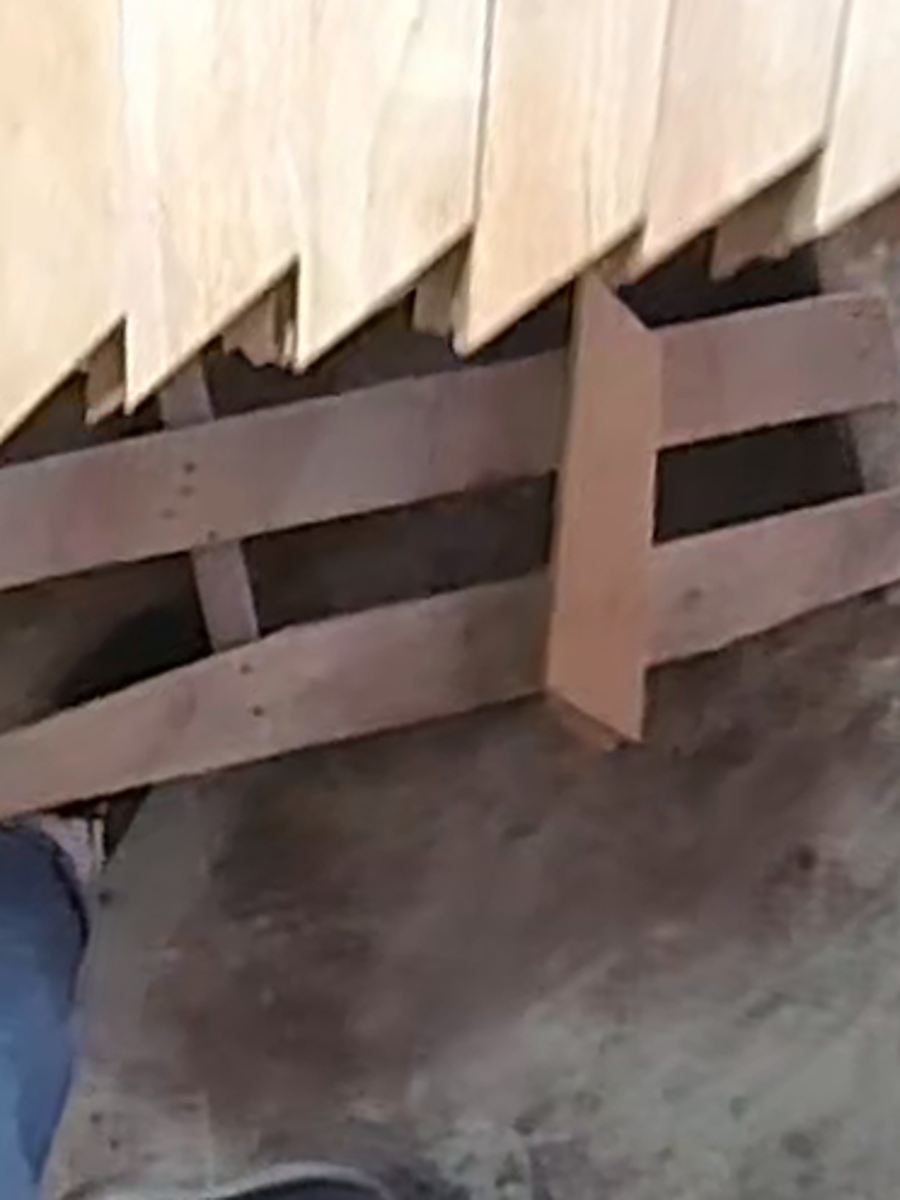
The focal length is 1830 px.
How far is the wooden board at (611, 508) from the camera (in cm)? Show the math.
Edges: (617, 295), (591, 734)
Physical span ≈ 28.6 cm
Span in the image = √((617 − 591)² + (734 − 295)²) = 440 px
Distance from the camera = focal length × physical span / span in the image = 1830 × 28.6 / 440 = 119.0 cm
